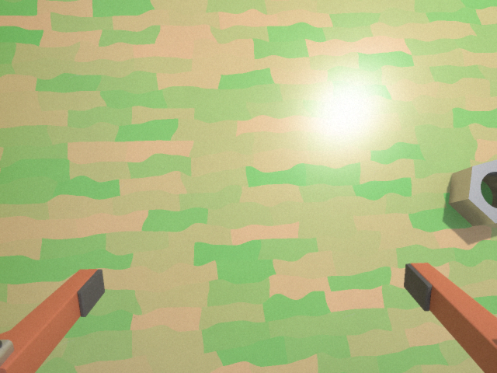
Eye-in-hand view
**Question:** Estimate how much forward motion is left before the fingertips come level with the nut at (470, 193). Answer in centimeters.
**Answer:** about 10.1 cm

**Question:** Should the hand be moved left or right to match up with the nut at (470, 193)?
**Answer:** right

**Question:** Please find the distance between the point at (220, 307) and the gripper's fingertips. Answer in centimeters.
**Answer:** about 10.1 cm

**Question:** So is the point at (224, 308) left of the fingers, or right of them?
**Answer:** left

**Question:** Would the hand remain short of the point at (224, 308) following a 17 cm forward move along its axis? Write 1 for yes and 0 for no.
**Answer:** 0

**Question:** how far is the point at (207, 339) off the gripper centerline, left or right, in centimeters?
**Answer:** left 2.7 cm

